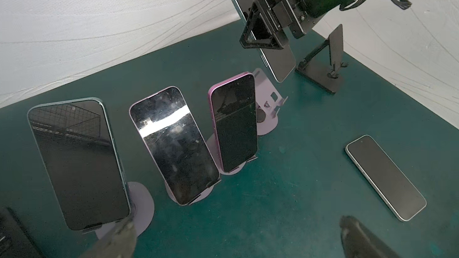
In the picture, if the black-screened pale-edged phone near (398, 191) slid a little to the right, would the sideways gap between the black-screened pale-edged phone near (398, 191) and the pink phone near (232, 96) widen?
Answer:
yes
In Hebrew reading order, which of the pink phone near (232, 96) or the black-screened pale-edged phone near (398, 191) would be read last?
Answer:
the pink phone
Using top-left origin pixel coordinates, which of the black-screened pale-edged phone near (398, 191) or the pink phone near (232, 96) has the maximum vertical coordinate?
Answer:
the black-screened pale-edged phone
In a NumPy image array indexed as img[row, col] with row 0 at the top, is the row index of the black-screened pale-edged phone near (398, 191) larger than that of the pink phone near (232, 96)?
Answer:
yes
